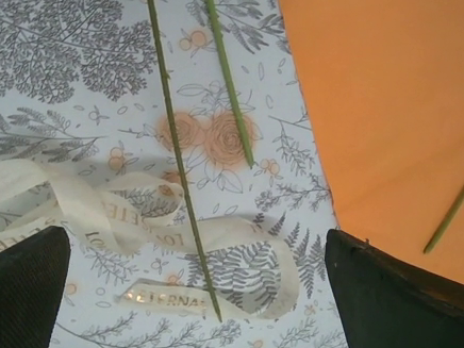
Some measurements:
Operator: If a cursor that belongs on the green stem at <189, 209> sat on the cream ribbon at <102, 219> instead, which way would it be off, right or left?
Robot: Left.
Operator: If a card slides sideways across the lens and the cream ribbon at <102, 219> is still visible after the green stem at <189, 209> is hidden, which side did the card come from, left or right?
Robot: Right.
